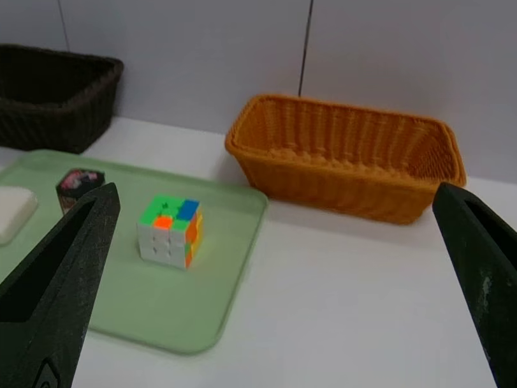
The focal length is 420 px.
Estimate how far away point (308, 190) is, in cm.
53.6
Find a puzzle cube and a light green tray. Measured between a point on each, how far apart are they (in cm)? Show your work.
Puzzle cube: at (169, 226), depth ≈ 43.4 cm
Light green tray: at (163, 304), depth ≈ 42.5 cm
Offset in the image plane ≈ 8.0 cm
Depth offset = 43.4 - 42.5 = 0.9 cm
Straight-line distance = √(offset in the image plane² + depth offset²) = √(8.0² + 0.9²) = 8.1 cm
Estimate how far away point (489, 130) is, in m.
0.598
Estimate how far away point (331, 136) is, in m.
0.642
